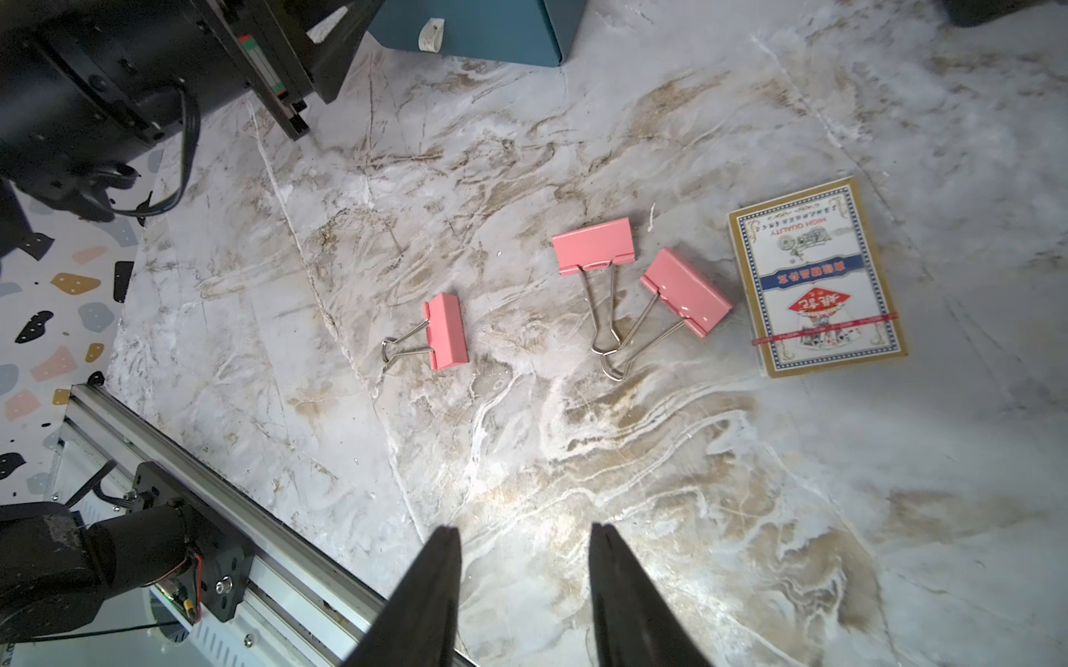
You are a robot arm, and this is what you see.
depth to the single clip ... 272 millimeters
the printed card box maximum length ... 86 millimeters
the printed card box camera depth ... 192 millimeters
